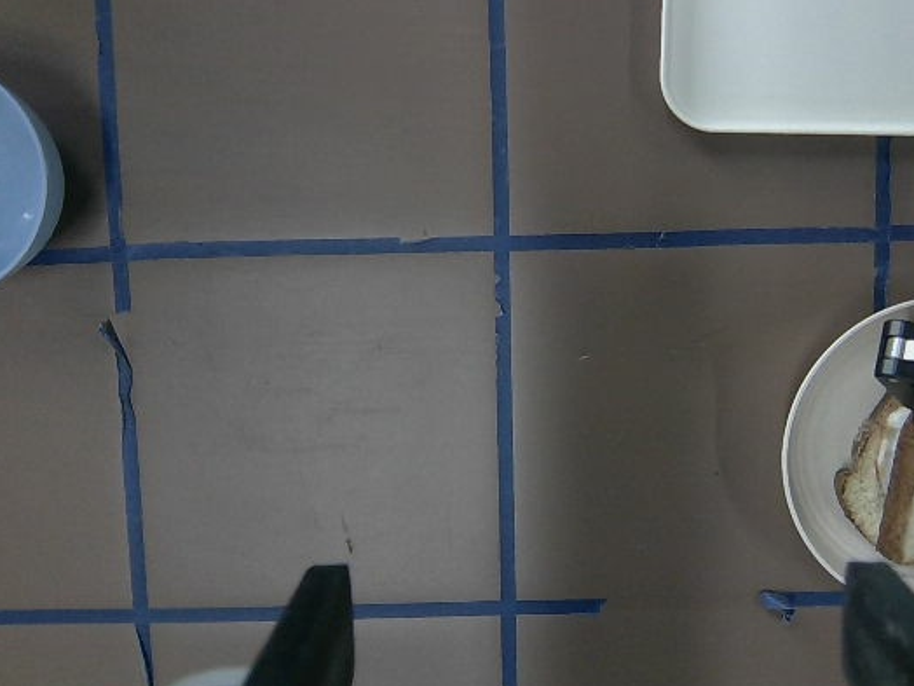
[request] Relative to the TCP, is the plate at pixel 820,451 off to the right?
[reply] Yes
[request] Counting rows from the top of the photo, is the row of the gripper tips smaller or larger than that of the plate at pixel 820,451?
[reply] Larger
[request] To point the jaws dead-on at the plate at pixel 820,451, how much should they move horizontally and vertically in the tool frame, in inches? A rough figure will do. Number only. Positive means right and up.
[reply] 7, -3
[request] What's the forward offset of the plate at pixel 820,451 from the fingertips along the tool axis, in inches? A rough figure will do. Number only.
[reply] 14
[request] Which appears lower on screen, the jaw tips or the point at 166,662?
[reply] The point at 166,662
